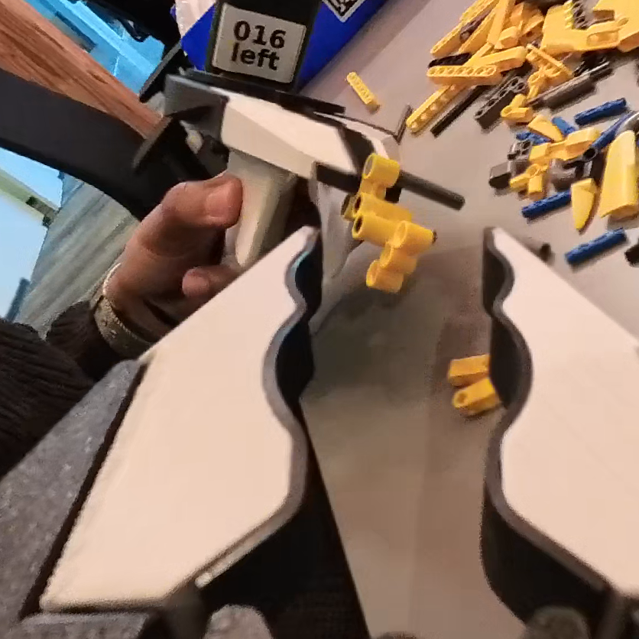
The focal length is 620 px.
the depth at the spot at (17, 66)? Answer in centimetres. 184.5
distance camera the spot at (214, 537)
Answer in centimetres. 7.2
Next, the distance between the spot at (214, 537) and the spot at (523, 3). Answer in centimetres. 36.1
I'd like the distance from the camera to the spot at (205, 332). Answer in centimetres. 10.5
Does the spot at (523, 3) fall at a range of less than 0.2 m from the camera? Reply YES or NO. NO
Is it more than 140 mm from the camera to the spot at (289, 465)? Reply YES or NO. NO
